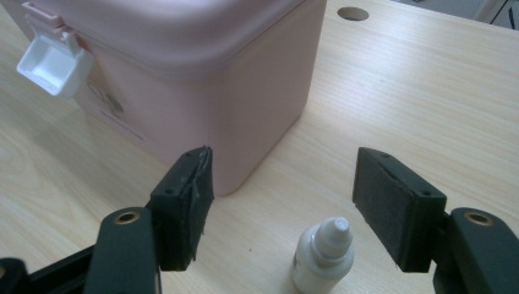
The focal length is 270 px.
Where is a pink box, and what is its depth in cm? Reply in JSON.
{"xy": [197, 82], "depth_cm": 12.6}
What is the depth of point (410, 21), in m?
0.409
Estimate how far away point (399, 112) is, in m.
0.282
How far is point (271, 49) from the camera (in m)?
0.157
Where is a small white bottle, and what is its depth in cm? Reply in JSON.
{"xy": [323, 257], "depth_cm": 12.9}
